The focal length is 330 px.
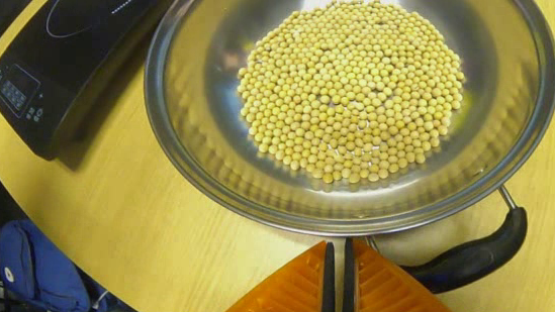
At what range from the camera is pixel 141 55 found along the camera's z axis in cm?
31.2

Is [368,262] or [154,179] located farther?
[154,179]

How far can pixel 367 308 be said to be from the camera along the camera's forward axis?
97 mm

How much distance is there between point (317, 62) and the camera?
232mm

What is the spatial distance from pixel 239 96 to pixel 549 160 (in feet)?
0.794

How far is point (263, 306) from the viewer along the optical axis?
0.333ft

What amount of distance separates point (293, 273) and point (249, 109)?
14.4 cm

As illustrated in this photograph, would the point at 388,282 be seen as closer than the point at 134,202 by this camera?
Yes

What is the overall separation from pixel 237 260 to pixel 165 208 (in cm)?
7.4

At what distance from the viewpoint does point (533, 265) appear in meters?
0.157

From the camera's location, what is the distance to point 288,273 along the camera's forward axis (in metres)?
0.122

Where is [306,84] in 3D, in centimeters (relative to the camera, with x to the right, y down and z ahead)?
(2.1, -5.9, 22.8)

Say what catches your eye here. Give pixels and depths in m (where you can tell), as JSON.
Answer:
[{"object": "handle", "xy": [471, 256]}, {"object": "induction cooktop", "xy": [92, 19], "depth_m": 0.288}, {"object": "pot", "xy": [349, 75], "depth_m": 0.222}]

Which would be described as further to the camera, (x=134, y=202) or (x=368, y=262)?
(x=134, y=202)

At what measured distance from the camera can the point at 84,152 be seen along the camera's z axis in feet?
0.933

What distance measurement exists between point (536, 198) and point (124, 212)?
12.49 inches

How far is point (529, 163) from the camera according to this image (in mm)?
182

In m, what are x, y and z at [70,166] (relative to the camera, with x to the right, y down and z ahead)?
(-0.213, 0.020, 0.282)
